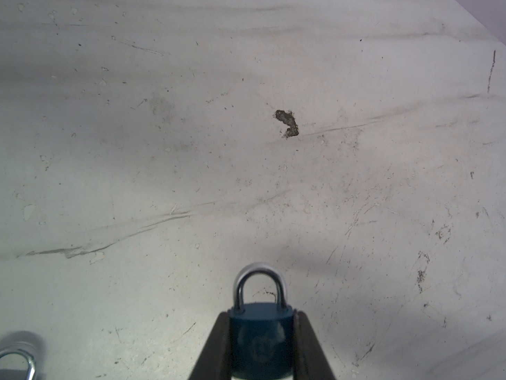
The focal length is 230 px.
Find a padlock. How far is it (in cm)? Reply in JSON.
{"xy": [261, 322], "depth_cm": 8.3}
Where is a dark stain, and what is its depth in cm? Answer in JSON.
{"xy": [284, 116], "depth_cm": 24.5}
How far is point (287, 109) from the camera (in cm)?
24.7
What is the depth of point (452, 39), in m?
0.341
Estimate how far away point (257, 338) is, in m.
0.077
